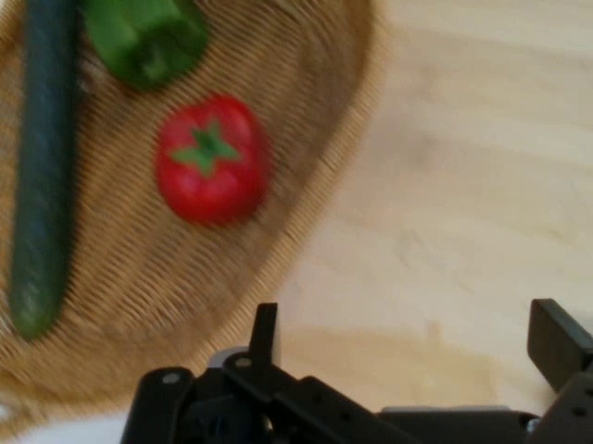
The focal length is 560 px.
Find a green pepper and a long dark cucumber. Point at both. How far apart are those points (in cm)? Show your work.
Green pepper: pixel (144, 37), depth ≈ 36.2 cm
Long dark cucumber: pixel (43, 185), depth ≈ 36.7 cm
Difference across the image ≈ 11.6 cm
Depth difference = 36.7 - 36.2 = 0.5 cm
Straight-line distance = sqrt(difference across the image^2 + depth difference^2) = sqrt(11.6^2 + 0.5^2) = 11.6 cm
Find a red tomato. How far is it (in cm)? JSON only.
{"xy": [212, 159], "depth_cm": 33.4}
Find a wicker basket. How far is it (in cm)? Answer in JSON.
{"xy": [185, 277], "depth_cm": 36.9}
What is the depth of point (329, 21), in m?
0.360
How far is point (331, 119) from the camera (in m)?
0.363
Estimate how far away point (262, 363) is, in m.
0.131
